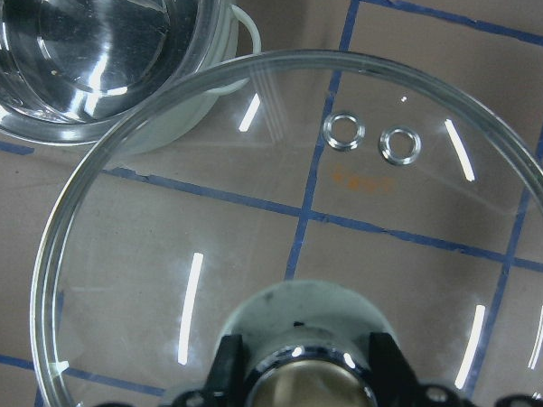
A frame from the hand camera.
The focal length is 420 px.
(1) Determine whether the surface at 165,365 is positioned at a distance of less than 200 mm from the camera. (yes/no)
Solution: no
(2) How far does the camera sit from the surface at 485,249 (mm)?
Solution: 465
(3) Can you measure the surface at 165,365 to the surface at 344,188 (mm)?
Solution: 280
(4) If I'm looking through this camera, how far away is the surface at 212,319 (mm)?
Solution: 467
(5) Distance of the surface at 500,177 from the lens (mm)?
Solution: 458
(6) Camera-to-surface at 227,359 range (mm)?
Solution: 136
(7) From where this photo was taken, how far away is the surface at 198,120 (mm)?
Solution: 438
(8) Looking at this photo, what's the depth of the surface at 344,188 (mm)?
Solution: 458
